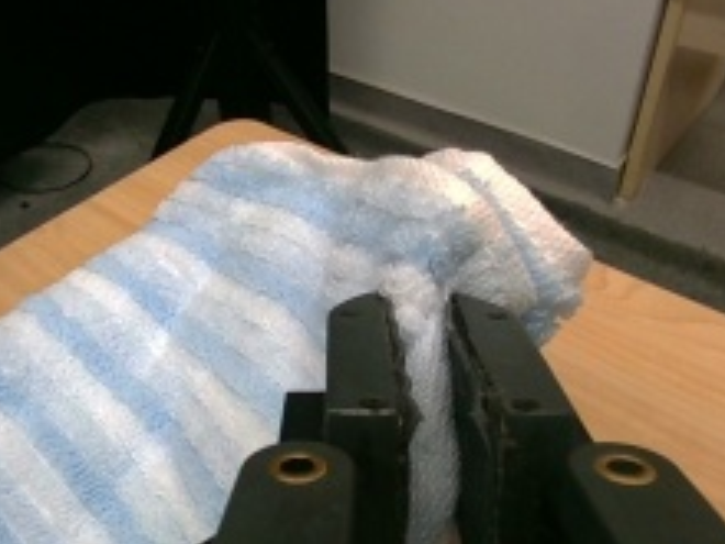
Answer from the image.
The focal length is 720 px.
How far away from the viewer does the surface at (11,202) sit? Measure in meters.
1.5 m.
Straight-line distance, the surface at (406,90) to the surface at (469,143)? Measure in meters.
Around 0.2 m.
Depth reading at the surface at (720,199)? Measure in meters.
1.4 m.
